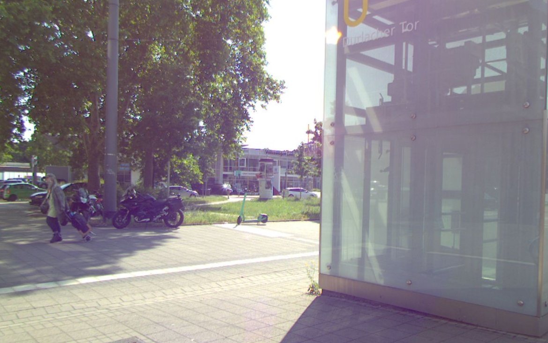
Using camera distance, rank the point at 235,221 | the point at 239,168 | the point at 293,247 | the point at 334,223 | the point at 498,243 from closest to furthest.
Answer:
the point at 498,243
the point at 334,223
the point at 293,247
the point at 235,221
the point at 239,168

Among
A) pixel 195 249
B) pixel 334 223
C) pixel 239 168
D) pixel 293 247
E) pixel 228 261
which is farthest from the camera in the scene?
pixel 239 168

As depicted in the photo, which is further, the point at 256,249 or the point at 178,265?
the point at 256,249

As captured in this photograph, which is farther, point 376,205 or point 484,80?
point 376,205

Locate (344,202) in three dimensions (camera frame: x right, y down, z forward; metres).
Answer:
(0.95, 0.41, 6.35)

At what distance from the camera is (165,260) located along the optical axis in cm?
862

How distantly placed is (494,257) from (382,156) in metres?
1.73

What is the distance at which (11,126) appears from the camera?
2682 cm

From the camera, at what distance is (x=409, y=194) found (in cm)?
567

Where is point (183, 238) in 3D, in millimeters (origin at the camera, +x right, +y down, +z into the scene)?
(-2259, 1619, 11545)

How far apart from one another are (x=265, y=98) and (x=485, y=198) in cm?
2605

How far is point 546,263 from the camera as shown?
4710 mm

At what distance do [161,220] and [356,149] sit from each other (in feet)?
31.0

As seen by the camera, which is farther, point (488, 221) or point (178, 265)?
point (178, 265)

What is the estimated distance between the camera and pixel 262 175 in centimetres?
4688

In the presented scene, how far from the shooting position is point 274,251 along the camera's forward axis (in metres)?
10.1

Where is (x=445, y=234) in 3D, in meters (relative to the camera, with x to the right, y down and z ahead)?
(1.94, 0.69, 5.35)

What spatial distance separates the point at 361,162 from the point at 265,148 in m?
70.8

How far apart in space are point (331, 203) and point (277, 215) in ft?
43.5

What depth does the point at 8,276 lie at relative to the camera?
22.7 ft

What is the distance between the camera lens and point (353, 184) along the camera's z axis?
6251 millimetres

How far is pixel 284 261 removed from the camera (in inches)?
359

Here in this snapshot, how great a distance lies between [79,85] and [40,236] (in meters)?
8.13
